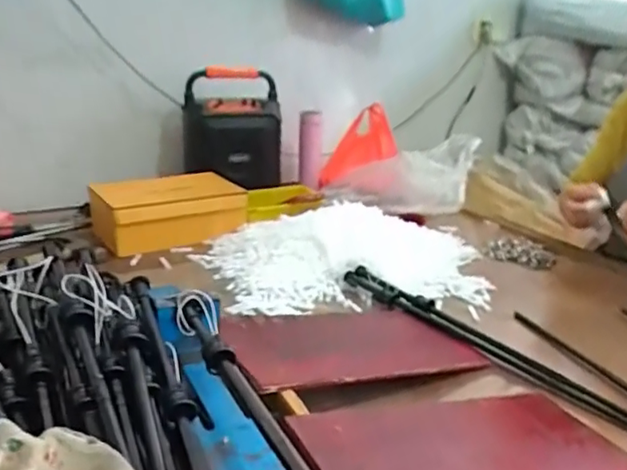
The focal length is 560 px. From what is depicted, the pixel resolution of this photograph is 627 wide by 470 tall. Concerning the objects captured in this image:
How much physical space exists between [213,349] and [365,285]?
0.46 m

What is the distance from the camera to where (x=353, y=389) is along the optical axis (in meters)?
0.65

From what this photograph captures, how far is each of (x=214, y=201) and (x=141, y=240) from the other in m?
0.17

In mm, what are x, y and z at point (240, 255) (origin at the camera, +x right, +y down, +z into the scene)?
(-137, 38, 1050)

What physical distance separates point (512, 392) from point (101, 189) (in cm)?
92.2

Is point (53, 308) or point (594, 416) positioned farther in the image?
point (594, 416)

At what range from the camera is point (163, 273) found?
1034 millimetres

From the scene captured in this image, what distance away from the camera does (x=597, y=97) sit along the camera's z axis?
1708 mm

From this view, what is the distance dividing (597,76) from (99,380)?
1666 mm

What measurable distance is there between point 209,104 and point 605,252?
3.064 feet

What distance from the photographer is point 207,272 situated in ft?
3.37

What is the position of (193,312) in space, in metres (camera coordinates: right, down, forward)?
(-0.131, 0.085, 0.616)

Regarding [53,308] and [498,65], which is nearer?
[53,308]

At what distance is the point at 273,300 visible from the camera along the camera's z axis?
0.92m

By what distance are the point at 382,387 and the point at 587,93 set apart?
56.13 inches

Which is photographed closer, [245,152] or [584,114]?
[245,152]

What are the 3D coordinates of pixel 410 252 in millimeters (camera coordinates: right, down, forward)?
(203, 38, 1173)

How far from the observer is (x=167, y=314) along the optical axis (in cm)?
60.3

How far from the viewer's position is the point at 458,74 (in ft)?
5.72

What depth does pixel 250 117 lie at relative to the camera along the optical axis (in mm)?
1366

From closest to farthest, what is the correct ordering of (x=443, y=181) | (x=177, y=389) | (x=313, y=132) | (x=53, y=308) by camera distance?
(x=177, y=389)
(x=53, y=308)
(x=443, y=181)
(x=313, y=132)

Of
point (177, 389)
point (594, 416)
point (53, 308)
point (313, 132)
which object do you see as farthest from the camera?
point (313, 132)

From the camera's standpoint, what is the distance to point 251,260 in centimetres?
101.0
